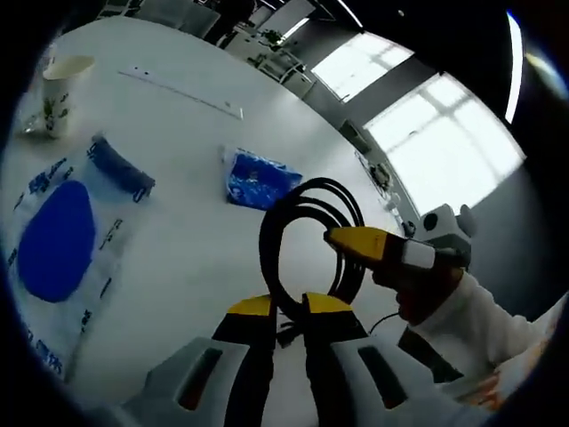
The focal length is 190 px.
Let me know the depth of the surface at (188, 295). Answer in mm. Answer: Roughly 133 mm from the viewpoint.
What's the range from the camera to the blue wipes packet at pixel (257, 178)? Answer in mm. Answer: About 268 mm.
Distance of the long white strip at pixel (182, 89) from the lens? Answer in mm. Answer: Looks like 256 mm.
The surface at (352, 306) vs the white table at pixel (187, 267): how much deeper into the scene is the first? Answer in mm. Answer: Something like 147 mm.
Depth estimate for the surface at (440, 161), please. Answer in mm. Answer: Close to 1659 mm.
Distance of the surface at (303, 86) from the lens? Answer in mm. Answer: Roughly 2701 mm from the viewpoint.
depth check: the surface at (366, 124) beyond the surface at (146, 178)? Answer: Yep.
